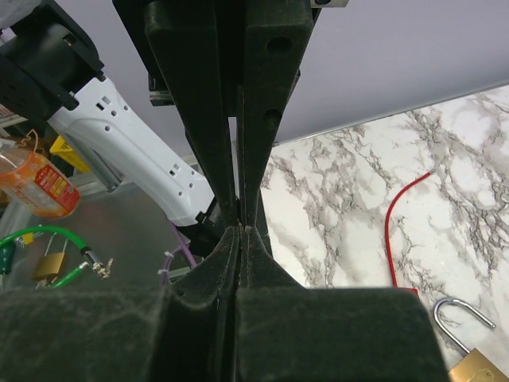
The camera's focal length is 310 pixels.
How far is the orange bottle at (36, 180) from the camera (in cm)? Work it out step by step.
Physical size ≈ 9.4 cm
Endpoints: (21, 201), (49, 162)
Size in the image = √((49 - 21)² + (201 - 162)²) = 48 px
Distance from the camera = focal length × physical size / size in the image = 310 × 9.4 / 48 = 60.7 cm
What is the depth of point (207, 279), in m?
0.09
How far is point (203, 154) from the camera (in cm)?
13.6
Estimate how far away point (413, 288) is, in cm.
40.8
